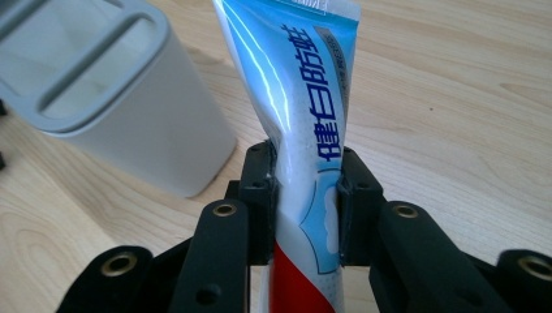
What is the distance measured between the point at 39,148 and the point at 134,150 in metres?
0.202

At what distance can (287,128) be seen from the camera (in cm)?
8.0

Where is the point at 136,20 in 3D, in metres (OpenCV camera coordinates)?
(-0.071, -0.069, 0.143)

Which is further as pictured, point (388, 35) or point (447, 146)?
point (388, 35)

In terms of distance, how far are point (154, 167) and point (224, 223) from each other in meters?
0.114

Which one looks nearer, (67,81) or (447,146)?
(67,81)

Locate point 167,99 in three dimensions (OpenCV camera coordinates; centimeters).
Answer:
(-5.5, -2.8, 14.2)

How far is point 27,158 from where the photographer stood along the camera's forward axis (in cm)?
27.0

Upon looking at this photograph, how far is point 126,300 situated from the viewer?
4.9 cm

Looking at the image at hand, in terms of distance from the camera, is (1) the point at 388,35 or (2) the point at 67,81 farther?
(1) the point at 388,35

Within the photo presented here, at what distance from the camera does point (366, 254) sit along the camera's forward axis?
0.082m

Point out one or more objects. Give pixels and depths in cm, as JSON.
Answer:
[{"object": "toothpaste tube", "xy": [306, 131], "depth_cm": 8.0}]

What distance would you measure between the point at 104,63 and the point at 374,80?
0.187 metres

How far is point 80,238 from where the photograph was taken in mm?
223

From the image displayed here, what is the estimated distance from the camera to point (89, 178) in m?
0.245

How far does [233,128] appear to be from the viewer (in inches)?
9.29

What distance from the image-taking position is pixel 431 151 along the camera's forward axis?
19.5cm

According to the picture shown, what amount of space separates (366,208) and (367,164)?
0.428ft
